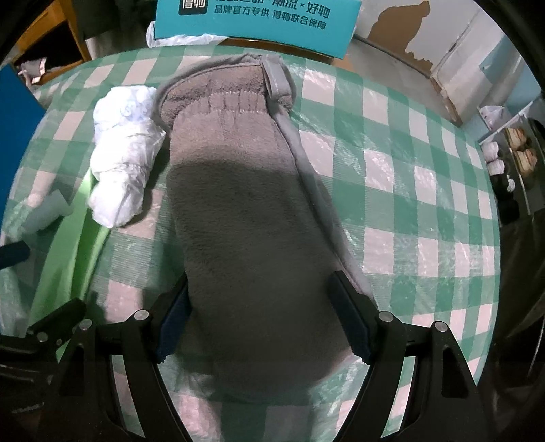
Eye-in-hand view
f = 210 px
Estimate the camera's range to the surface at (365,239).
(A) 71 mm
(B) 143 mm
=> B
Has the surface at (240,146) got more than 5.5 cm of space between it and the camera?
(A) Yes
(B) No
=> A
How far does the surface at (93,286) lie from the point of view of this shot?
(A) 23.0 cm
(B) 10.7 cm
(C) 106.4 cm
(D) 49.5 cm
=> B
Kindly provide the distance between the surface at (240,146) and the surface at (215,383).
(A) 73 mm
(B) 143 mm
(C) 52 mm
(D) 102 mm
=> B
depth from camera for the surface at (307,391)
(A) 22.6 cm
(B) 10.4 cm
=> B
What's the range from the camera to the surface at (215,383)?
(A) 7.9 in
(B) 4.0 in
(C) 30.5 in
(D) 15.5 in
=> B
